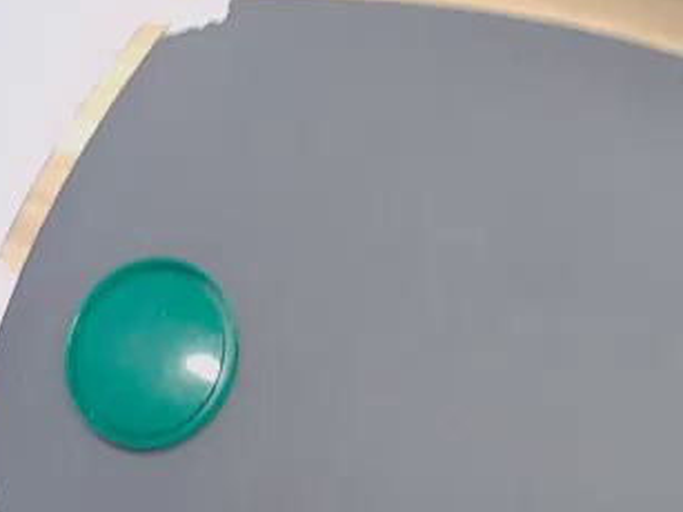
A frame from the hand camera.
Query: What is the true 3D distance from the point at x=590, y=301 to the lid located at x=152, y=355 (centimetres)? Roughly is fine. Digits only.
Result: 18
Query: how about the lid located at x=152, y=355, is it farther than 10 centimetres from the camera
Result: Yes.
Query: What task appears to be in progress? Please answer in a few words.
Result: Possibly picking up a round object
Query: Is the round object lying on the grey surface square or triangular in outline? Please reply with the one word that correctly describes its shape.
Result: Circular
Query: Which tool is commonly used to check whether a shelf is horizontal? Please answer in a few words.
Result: A spirit level
Query: At what distance from the camera does the point at x=510, y=388 appear (centimetres)? Roughly is fine. Digits only.
Result: 23
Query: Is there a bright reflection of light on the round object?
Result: Yes, a bright reflection is visible on the round object.
Query: From this vantage point, how far off is the point at x=141, y=16 (centimetres)? Roughly is fine. Digits only.
Result: 39
